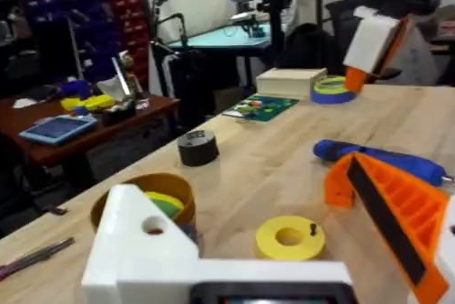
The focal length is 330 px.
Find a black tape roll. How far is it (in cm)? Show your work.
Pixel: (196, 142)
Endpoints: (179, 152), (216, 143)
Span in pixels = sqrt((216 - 179)**2 + (152 - 143)**2) = 38 px
Physical span ~ 8.1 cm
Distance = focal length * physical span / span in pixels = 330 * 8.1 / 38 = 70.3 cm
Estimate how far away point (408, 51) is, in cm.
141.5
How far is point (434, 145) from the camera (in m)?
0.60
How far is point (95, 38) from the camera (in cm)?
314.6
